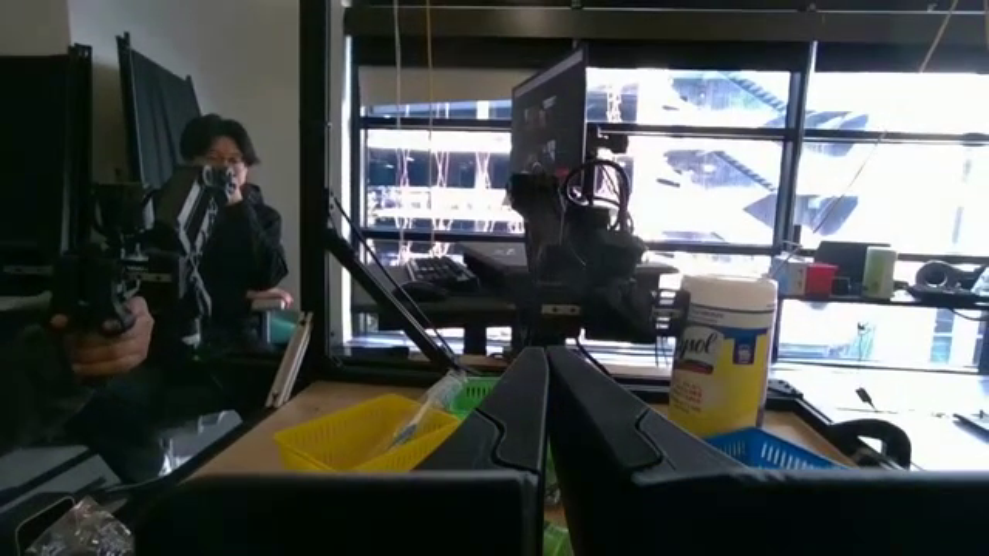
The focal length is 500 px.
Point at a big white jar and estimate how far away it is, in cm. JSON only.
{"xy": [727, 348], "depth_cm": 53.0}
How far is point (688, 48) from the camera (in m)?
3.195
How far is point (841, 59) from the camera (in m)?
3.113
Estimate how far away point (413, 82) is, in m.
3.301
